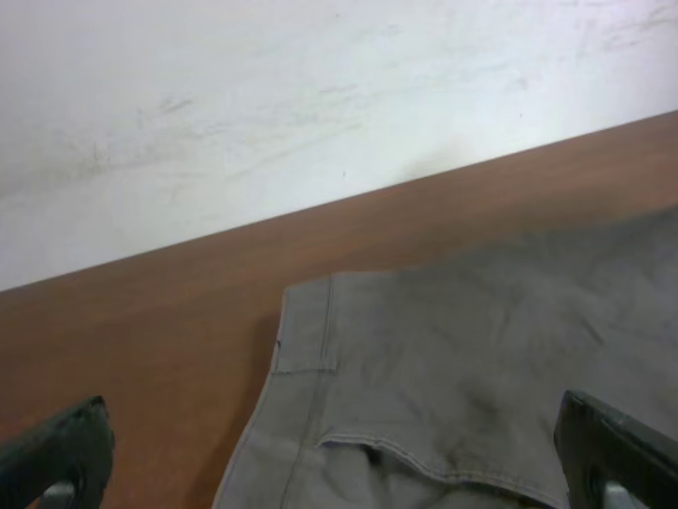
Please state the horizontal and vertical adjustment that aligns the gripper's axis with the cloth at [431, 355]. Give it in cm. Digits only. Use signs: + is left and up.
(-7.2, -15.0)

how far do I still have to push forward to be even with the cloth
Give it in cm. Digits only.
20.9

